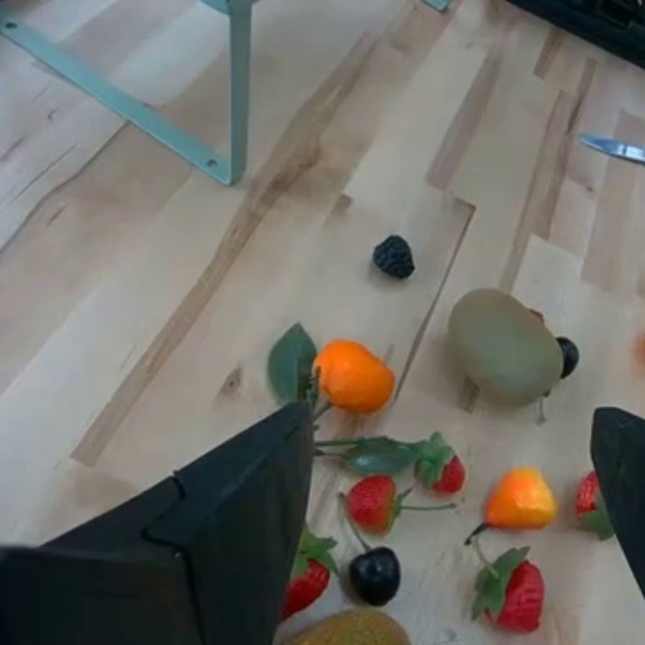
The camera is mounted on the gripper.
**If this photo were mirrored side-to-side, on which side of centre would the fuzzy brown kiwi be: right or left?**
left

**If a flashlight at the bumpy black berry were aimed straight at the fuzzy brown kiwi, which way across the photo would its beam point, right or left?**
right

